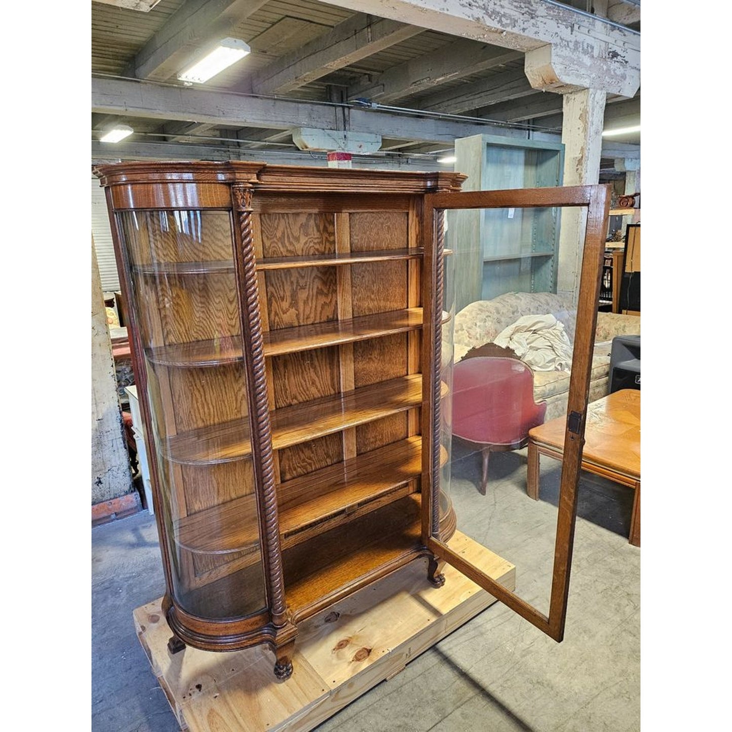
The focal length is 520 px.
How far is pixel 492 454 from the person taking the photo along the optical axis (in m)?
2.72

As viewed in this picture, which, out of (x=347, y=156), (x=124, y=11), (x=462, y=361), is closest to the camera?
(x=462, y=361)

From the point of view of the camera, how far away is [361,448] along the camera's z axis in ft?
6.89

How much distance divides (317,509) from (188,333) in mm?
721

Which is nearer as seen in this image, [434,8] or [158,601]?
[158,601]

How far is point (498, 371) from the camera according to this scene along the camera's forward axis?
7.76 feet

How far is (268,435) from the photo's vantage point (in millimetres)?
1483

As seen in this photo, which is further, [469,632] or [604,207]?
[469,632]

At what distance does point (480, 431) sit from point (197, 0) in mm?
3060

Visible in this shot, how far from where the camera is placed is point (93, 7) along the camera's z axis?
3.14 meters

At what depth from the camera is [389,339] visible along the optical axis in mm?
2049

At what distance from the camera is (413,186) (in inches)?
66.6

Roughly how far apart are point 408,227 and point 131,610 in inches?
75.1

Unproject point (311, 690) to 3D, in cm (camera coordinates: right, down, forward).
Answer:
(-17, 100, 160)

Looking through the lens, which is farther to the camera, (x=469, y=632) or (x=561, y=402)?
(x=469, y=632)

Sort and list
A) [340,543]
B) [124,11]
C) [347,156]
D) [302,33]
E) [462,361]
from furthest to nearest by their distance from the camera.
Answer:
[347,156] > [302,33] > [124,11] > [462,361] > [340,543]

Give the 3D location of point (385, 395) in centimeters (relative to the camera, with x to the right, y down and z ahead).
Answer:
(7, 11, 194)

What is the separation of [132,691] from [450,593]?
1163 mm

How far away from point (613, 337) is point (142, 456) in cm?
366

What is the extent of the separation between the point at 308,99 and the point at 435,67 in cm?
173

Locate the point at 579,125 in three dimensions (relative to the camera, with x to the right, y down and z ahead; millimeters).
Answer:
(1519, -1714, 3693)

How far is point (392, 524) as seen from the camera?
6.79ft

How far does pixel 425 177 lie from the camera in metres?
1.69
